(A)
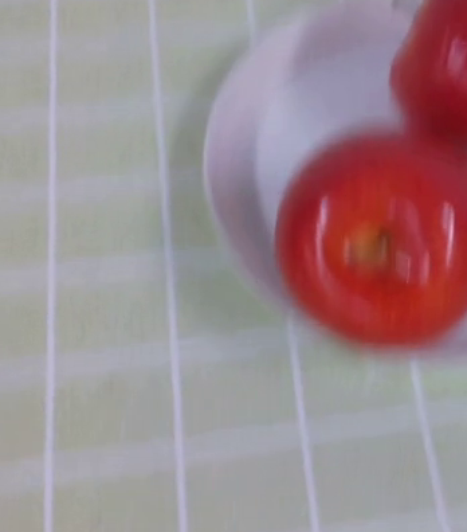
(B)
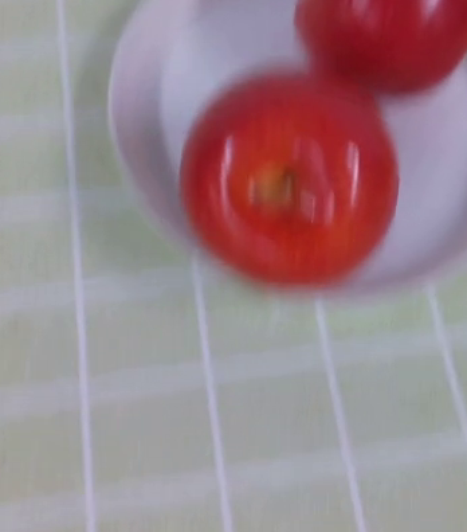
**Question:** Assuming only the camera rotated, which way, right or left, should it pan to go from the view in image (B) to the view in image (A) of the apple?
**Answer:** Left

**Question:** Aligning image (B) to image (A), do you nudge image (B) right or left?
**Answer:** Right

